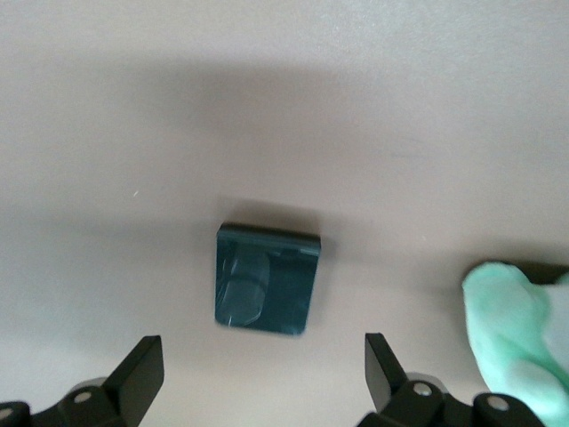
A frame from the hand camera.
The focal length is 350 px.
[request] What direction, left or right, puts the gripper in line with the green dinosaur plush @ x=516, y=318?
[reply] Pretty sure it's right.
[request] If the end effector travels 1 cm straight along where it's pointed, does it stop short of the green dinosaur plush @ x=516, y=318?
[reply] Yes.
